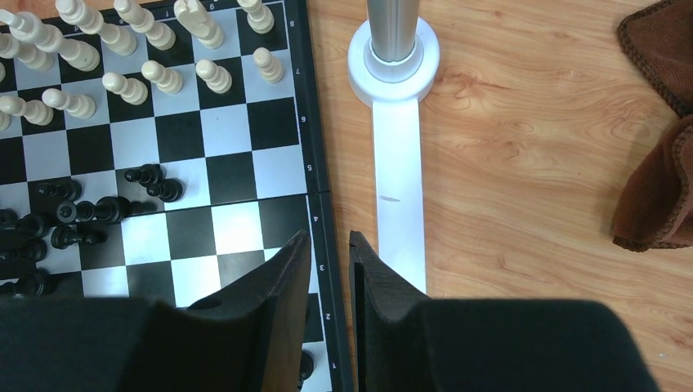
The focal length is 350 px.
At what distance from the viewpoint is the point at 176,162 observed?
0.763ft

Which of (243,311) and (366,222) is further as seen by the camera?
(366,222)

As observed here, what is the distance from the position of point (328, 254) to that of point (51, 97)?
193mm

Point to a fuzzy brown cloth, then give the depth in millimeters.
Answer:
(656, 194), 214 millimeters

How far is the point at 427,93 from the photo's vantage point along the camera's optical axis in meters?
0.240

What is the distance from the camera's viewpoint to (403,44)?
177mm

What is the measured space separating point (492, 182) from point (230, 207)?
0.577 ft

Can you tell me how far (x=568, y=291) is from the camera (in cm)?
23.3

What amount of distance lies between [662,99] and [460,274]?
17.7 centimetres

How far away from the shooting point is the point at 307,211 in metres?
0.228

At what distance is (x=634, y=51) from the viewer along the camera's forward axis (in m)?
0.228

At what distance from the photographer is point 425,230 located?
9.42 inches

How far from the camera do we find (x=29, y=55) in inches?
8.84

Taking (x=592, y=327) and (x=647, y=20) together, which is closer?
(x=592, y=327)

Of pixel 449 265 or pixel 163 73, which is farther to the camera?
pixel 449 265

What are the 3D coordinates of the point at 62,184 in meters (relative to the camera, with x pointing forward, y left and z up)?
(0.228, 0.184, 0.006)

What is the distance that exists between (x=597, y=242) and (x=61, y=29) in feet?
1.278

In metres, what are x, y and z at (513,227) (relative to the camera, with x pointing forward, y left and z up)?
(0.236, -0.115, -0.023)
